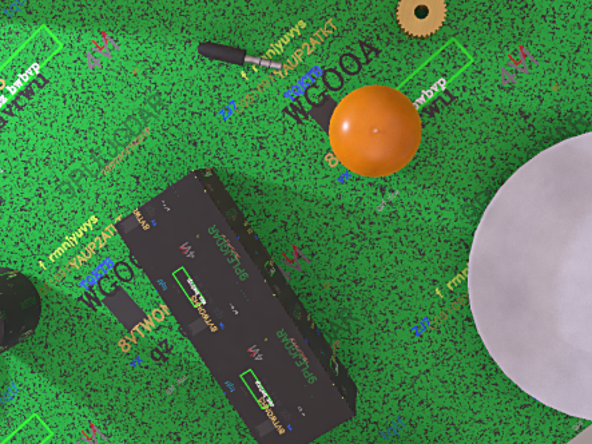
### Compute the depth of the box @ (239, 313) in camera coordinates.
~60.7 centimetres

### Report the depth value at the gear @ (422, 3).
~63.0 centimetres

### distance from camera to pixel (580, 286)?
~65.9 centimetres

